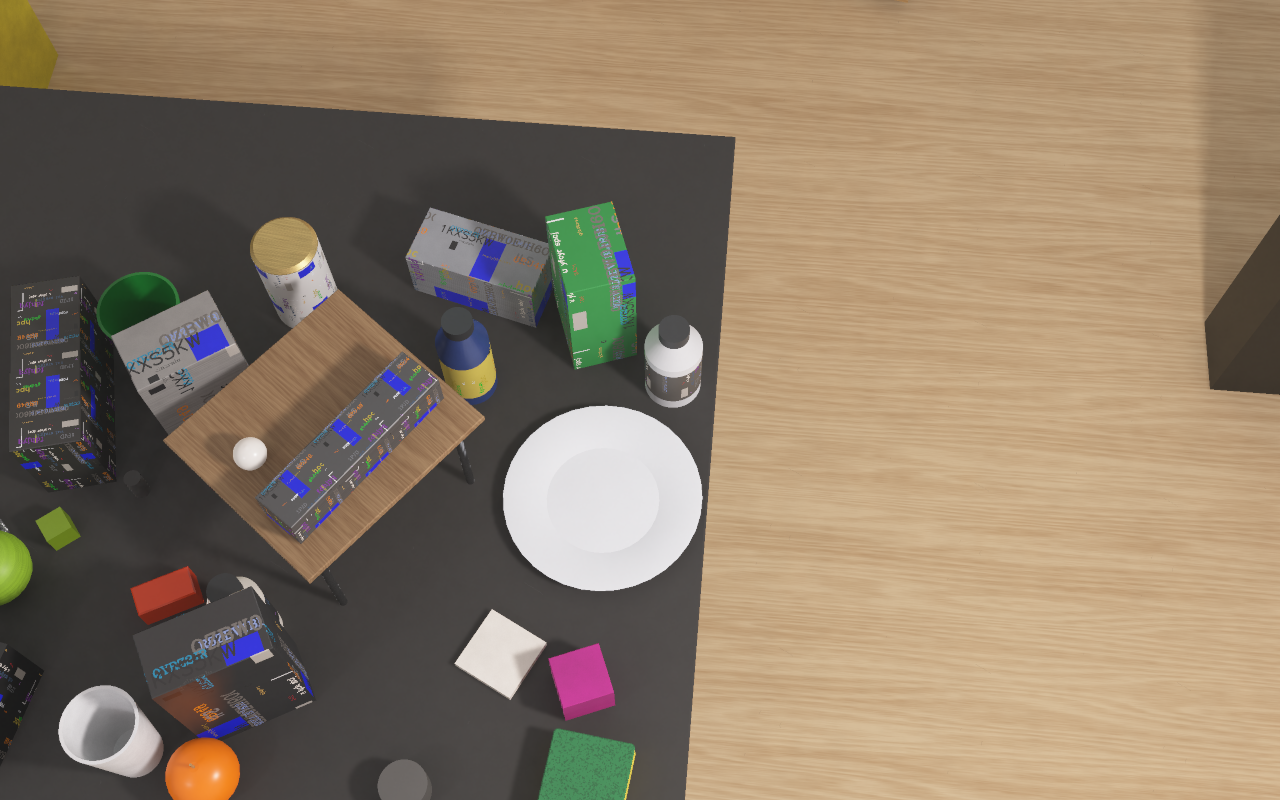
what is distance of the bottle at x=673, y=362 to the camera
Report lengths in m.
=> 1.41
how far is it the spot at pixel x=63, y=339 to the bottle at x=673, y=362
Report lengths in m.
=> 0.58
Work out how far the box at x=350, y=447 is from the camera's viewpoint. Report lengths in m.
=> 1.27
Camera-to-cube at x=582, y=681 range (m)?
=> 1.32
